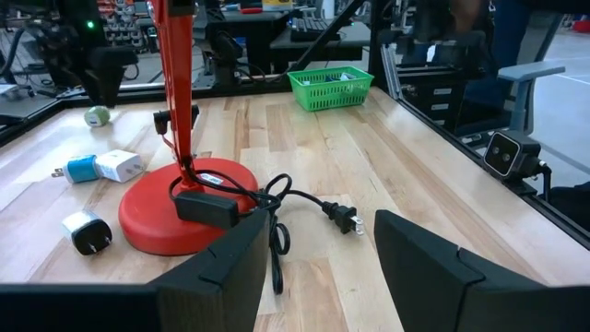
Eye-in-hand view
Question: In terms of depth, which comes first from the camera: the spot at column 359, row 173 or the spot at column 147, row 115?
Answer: the spot at column 359, row 173

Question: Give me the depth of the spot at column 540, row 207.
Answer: about 31 cm

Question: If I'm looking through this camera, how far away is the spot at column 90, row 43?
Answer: about 46 cm

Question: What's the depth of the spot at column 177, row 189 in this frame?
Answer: about 29 cm

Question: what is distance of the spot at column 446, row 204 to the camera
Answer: about 33 cm

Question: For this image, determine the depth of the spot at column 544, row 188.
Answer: about 33 cm

